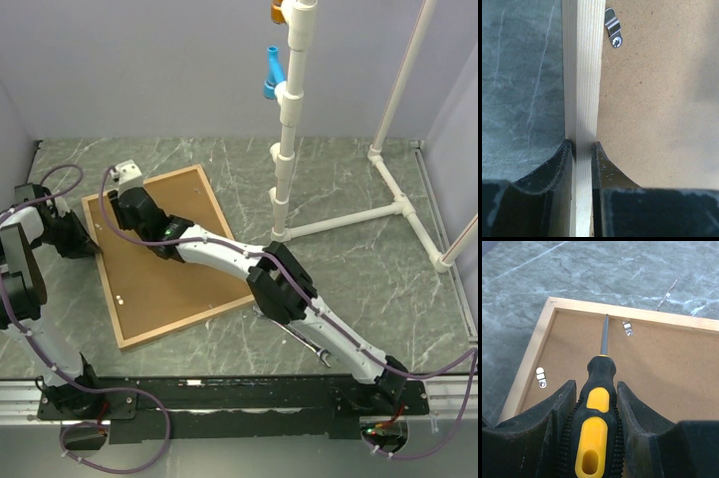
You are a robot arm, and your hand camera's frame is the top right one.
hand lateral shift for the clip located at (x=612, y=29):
0.7 in right.
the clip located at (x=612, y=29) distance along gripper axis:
1.3 in.
